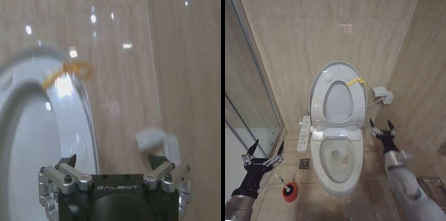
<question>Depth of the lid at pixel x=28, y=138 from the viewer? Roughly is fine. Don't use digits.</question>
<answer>Forty-three centimetres</answer>
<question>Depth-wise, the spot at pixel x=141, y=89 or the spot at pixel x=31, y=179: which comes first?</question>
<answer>The spot at pixel x=31, y=179</answer>
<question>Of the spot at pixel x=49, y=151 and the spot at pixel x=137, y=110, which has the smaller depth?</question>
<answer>The spot at pixel x=49, y=151</answer>
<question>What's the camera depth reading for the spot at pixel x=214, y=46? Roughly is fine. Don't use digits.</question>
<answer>Thirty-six centimetres</answer>
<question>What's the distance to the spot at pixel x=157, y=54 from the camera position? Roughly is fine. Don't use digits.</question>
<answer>Seventy-one centimetres</answer>
